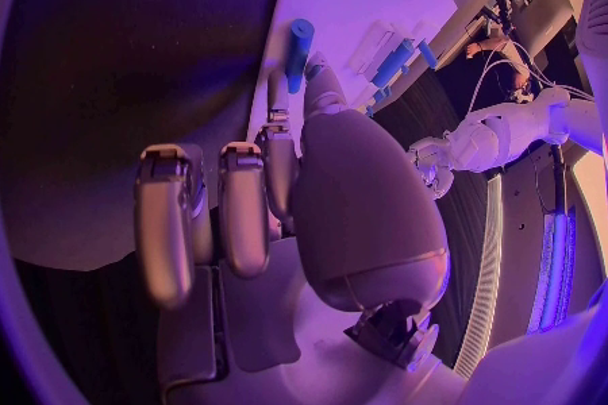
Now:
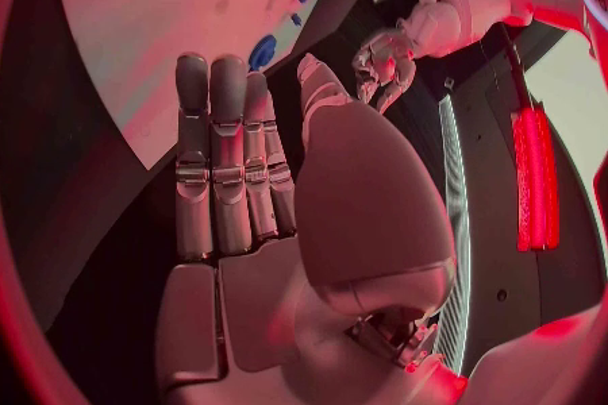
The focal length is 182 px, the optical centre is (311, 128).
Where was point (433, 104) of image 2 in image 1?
[482, 181]
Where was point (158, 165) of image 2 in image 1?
hidden
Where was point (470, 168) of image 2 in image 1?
[508, 254]
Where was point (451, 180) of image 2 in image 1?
[486, 265]
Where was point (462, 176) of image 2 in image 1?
[498, 263]
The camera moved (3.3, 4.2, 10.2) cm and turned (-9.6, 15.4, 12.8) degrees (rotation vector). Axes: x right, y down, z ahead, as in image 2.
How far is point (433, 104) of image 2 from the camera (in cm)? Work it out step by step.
Same point in image 1: (482, 181)
Lens distortion: too large to triangulate
Estimated depth ≈ 254.4 cm
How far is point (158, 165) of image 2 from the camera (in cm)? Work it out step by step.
Same point in image 1: hidden, so can't triangulate
Estimated depth ≈ 24.5 cm
